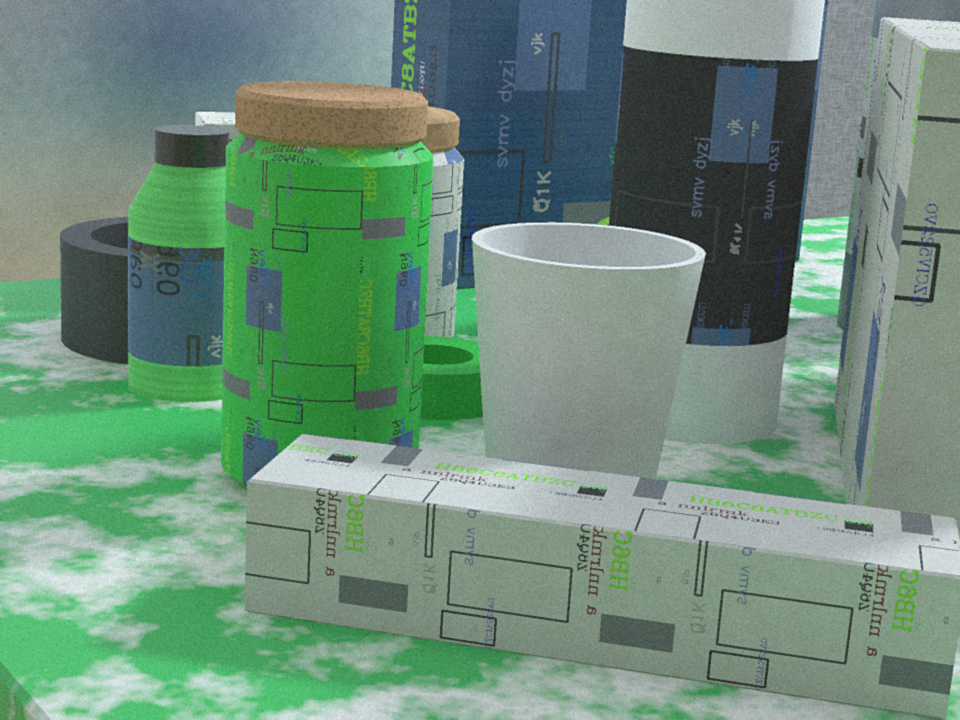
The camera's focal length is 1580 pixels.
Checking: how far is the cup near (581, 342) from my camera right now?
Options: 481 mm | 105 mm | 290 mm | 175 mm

481 mm

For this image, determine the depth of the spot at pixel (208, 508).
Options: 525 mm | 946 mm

525 mm

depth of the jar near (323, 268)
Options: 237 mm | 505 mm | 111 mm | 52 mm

505 mm

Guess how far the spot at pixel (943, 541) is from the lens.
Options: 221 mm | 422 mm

422 mm

